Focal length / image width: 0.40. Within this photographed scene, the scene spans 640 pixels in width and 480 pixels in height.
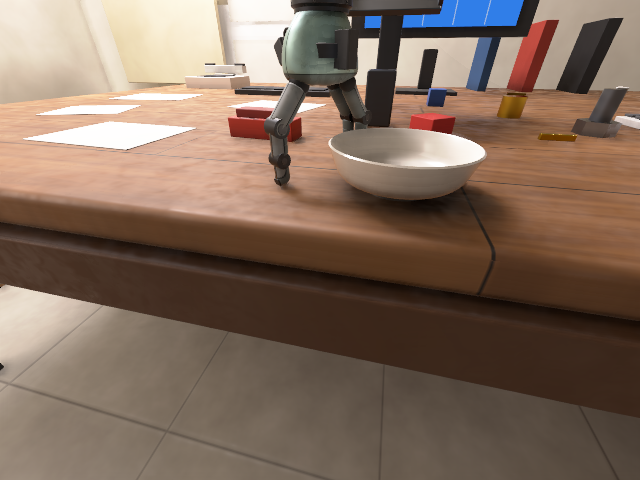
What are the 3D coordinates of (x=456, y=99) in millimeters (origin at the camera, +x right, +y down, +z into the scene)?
(537, -553, 1072)

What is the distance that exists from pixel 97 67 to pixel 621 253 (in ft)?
13.773

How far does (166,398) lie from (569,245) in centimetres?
106.3

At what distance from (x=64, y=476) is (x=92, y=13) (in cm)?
384.7

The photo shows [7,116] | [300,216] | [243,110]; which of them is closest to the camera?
[300,216]

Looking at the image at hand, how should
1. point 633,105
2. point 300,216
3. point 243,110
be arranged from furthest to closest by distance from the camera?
point 633,105 → point 243,110 → point 300,216

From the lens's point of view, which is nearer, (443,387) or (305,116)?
(305,116)

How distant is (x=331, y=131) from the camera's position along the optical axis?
22.63 inches

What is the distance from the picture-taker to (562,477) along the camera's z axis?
0.703 metres

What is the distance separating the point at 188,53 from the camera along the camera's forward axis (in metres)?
2.473

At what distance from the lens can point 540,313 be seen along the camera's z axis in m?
0.226

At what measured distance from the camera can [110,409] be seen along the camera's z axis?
0.834 metres

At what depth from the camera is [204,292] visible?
285 millimetres

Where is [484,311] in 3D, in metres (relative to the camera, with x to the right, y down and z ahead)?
(0.137, 0.060, 0.228)

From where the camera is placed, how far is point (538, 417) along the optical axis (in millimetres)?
821

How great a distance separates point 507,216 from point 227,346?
1.013m

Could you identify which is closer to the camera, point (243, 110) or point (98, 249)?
point (98, 249)

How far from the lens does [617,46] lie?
2008mm

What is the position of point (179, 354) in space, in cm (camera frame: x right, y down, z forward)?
(-51.1, 41.6, 99.1)

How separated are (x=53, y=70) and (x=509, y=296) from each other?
12.724 ft

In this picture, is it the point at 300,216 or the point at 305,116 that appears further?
the point at 305,116

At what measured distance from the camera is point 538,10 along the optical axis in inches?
78.81

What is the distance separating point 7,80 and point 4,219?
319.3cm
